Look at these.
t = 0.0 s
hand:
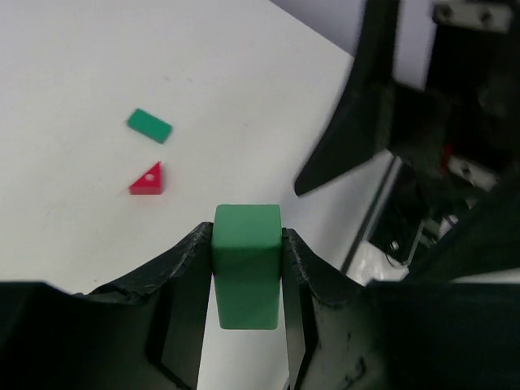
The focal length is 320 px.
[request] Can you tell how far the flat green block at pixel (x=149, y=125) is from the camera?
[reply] ~478 mm
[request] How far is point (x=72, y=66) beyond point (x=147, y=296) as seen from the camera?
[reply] ~428 mm
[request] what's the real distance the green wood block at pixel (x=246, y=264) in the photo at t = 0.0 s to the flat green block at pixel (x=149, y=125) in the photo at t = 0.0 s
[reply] ~402 mm
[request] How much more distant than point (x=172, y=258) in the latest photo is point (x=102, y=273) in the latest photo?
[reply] ~307 mm
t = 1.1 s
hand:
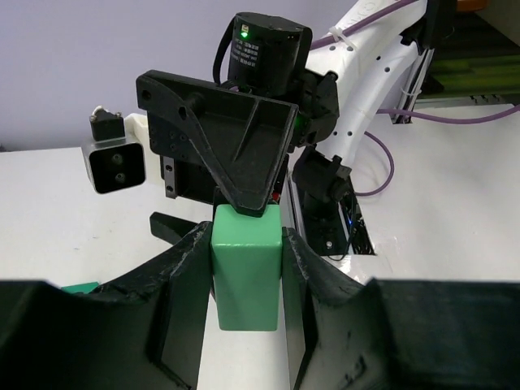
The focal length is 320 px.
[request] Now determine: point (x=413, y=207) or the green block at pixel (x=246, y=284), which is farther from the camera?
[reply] point (x=413, y=207)
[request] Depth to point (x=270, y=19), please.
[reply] ~250 mm
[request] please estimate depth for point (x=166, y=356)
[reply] ~75 mm
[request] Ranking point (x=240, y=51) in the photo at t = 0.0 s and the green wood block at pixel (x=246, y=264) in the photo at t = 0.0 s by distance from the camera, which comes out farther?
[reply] point (x=240, y=51) in the photo at t = 0.0 s
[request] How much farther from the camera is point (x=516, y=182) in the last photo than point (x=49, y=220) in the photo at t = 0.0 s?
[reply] 239 mm
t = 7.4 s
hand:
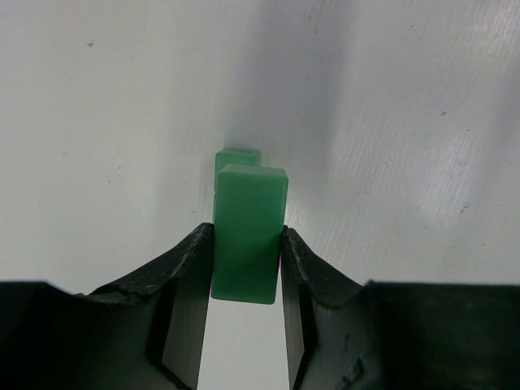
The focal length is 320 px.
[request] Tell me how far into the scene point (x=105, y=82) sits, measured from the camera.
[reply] ~248 mm
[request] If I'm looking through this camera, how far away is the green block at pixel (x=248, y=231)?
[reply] ~138 mm
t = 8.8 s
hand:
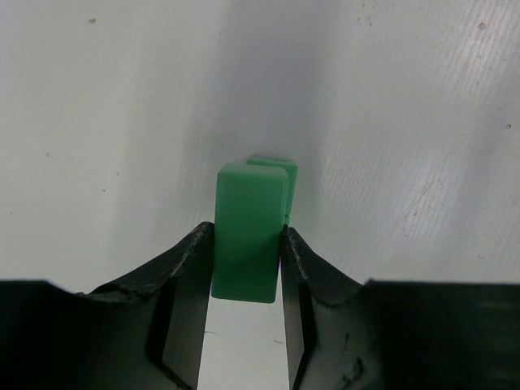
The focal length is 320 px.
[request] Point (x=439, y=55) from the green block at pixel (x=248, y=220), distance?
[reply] ~161 mm
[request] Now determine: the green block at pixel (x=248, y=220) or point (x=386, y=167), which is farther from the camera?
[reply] point (x=386, y=167)
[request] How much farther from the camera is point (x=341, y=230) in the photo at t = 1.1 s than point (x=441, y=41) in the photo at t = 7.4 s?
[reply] 357 mm
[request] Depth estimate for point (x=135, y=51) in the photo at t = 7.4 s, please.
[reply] ~240 mm
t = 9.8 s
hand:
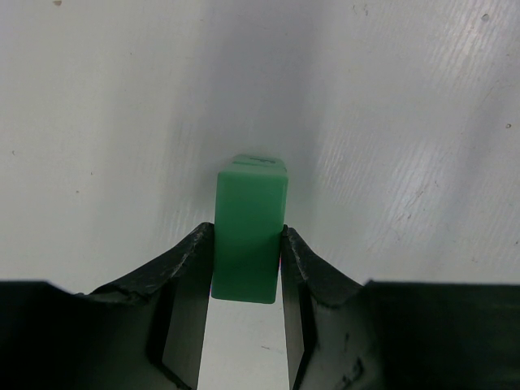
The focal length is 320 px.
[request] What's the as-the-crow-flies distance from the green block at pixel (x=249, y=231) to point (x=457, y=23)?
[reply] ~166 mm
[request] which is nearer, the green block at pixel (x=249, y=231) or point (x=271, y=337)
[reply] the green block at pixel (x=249, y=231)
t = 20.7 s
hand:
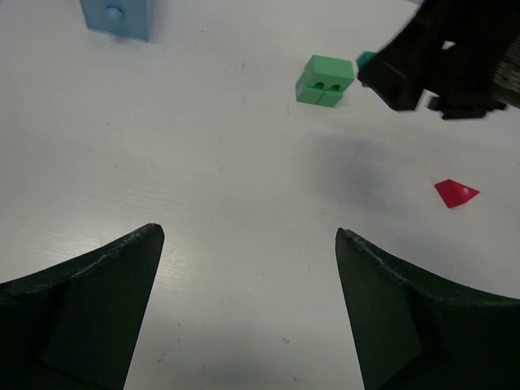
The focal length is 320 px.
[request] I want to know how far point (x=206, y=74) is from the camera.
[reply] ~426 mm
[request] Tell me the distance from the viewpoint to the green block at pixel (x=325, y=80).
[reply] ~418 mm
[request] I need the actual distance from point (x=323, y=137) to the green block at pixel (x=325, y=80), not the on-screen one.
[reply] ~77 mm
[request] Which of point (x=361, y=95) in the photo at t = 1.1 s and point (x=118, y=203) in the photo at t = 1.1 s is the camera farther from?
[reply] point (x=118, y=203) in the photo at t = 1.1 s
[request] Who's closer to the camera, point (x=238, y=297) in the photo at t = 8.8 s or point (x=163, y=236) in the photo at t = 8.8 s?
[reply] point (x=238, y=297) in the photo at t = 8.8 s
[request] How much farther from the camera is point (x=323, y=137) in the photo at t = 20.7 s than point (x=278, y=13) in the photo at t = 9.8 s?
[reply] 275 mm
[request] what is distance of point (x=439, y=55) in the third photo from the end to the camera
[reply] ~194 mm
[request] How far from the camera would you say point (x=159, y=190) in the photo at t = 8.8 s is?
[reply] ~218 mm
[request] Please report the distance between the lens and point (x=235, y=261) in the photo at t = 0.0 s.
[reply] ~135 mm
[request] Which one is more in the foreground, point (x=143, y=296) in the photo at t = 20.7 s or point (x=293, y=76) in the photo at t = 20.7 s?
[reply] point (x=143, y=296) in the photo at t = 20.7 s
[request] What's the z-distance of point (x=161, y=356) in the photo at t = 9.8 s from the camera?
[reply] ~71 mm
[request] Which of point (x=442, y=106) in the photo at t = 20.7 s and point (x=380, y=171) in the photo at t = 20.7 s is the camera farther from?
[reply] point (x=380, y=171) in the photo at t = 20.7 s
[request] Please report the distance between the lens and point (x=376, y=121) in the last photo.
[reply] ~489 mm
